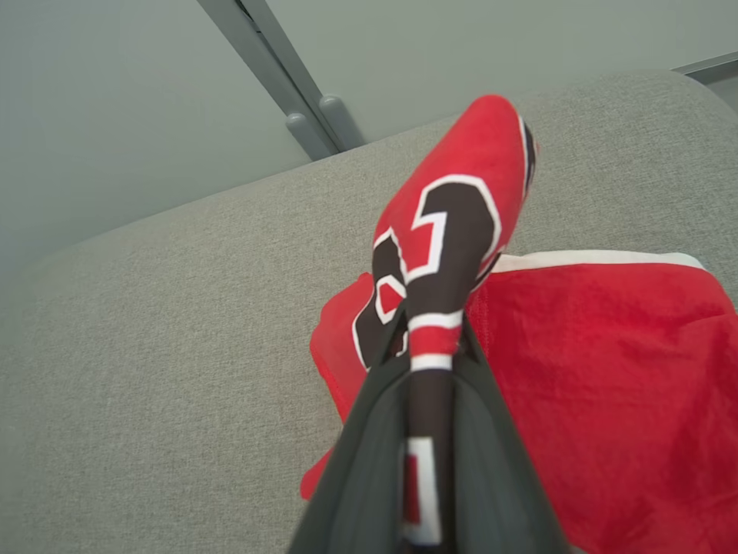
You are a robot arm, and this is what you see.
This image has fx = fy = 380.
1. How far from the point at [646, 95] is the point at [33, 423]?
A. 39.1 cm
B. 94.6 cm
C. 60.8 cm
C
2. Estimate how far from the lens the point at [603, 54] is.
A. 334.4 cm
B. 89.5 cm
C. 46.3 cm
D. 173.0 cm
C
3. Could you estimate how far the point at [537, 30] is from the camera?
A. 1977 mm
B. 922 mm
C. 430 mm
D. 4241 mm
C
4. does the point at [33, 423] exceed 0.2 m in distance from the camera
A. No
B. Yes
B
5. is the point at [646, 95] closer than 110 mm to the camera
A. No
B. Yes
A
